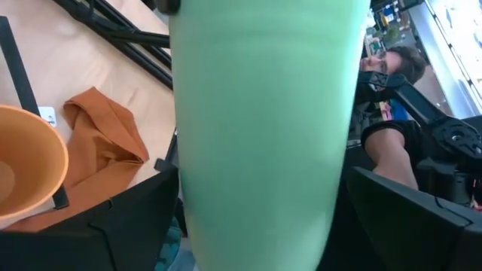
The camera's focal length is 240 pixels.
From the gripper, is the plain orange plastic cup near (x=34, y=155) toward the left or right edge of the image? left
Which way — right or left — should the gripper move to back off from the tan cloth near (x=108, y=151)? right
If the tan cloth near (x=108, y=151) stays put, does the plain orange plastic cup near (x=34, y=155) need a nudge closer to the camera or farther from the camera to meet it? farther
